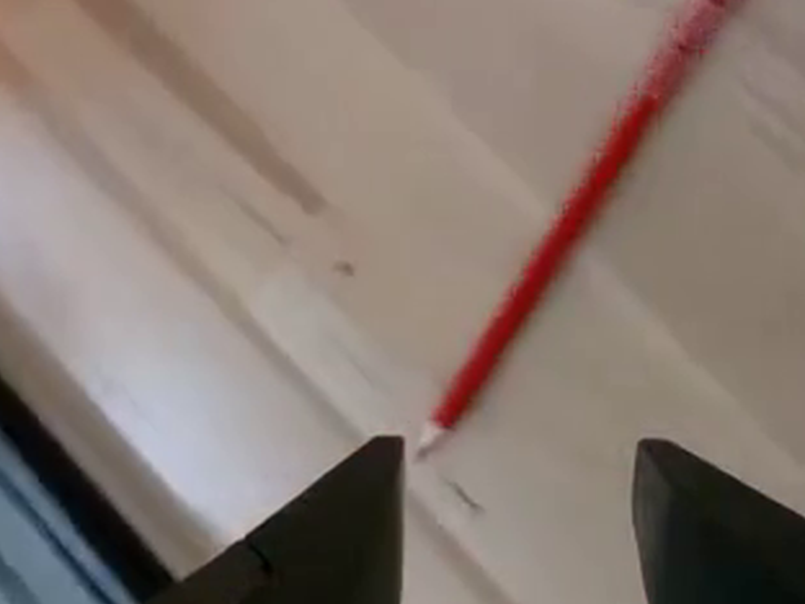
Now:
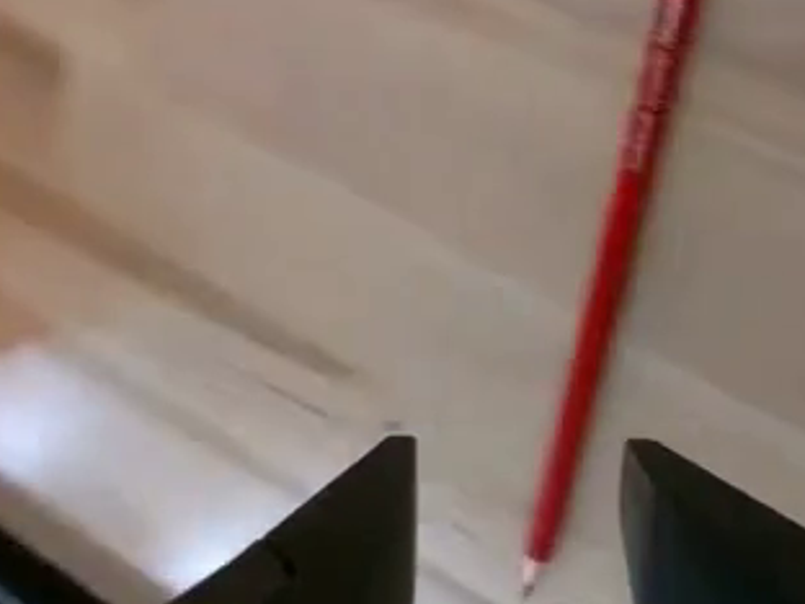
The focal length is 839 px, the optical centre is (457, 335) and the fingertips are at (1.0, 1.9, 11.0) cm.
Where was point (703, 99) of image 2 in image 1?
[727, 53]
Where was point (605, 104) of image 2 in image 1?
[640, 26]
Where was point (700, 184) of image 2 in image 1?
[699, 126]
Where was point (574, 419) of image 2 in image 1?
[517, 310]
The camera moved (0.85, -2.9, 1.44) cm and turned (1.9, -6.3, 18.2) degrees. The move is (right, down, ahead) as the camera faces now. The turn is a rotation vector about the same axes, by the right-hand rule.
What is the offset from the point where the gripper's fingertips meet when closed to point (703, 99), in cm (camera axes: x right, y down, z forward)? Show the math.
Match in image 1: (727, 53)
Lens distortion: small
With the camera's turn undone = (727, 53) rotated by (-1.9, 6.3, -18.2) degrees = (726, -13)
Shift in y = -13 - 99 = -112 px
Pixels from centre = -13 - 335 = -348 px
Depth = (focal length · move down - pixels from centre · move ahead) / shift = (839 · (-2.9) - (-348) · 1.44) / (-112) = (-2433.1 - (-501.12)) / (-112) = -1931.98 / (-112) = 17.2 cm
Right of the camera = (x - centre x) · depth / focal length = (703 - 457) · 17.2 / 839 = 5.0 cm
Down from the camera = (y - centre y) · depth / focal length = (99 - 335) · 17.2 / 839 = -4.8 cm
Offset = (right, down, depth) - fingertips = (5.0, -4.8, 17.2) - (1.0, 1.9, 11.0) = (4.0, -6.7, 6.2) cm
Between the fingers? no
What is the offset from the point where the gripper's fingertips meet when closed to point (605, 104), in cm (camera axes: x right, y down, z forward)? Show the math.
Match in image 1: (640, 26)
Lens distortion: small
With the camera's turn undone = (640, 26) rotated by (-1.9, 6.3, -18.2) degrees = (631, -7)
Shift in y = -7 - 104 = -111 px
Pixels from centre = -7 - 335 = -342 px
Depth = (focal length · move down - pixels from centre · move ahead) / shift = (839 · (-2.9) - (-342) · 1.44) / (-111) = (-2433.1 - (-492.48)) / (-111) = -1940.62 / (-111) = 17.5 cm
Right of the camera = (x - centre x) · depth / focal length = (605 - 457) · 17.5 / 839 = 3.1 cm
Down from the camera = (y - centre y) · depth / focal length = (104 - 335) · 17.5 / 839 = -4.8 cm
Offset = (right, down, depth) - fingertips = (3.1, -4.8, 17.5) - (1.0, 1.9, 11.0) = (2.1, -6.7, 6.5) cm
Between the fingers? no
